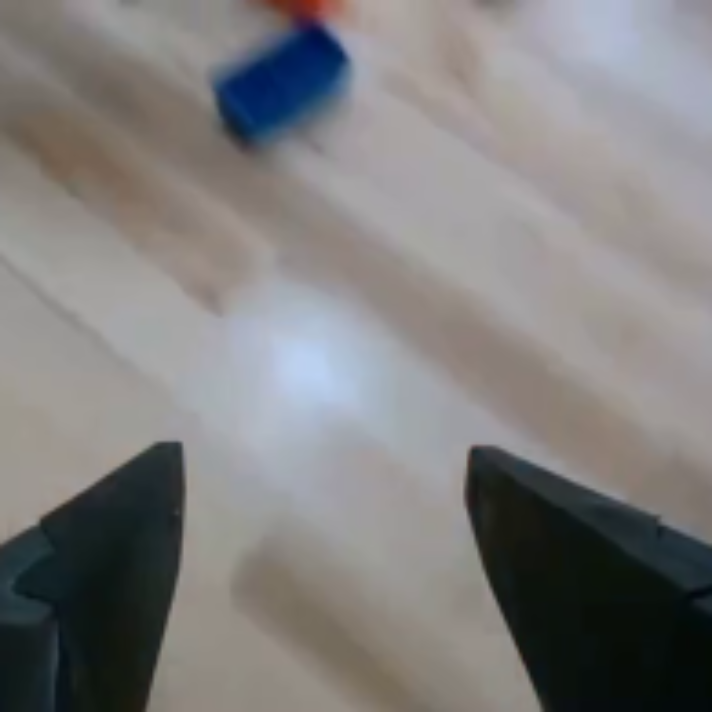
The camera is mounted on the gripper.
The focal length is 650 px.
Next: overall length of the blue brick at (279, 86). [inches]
approx. 2.7in
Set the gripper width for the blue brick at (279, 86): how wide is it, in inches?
approx. 1.5in
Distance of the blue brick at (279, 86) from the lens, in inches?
approx. 12.3in
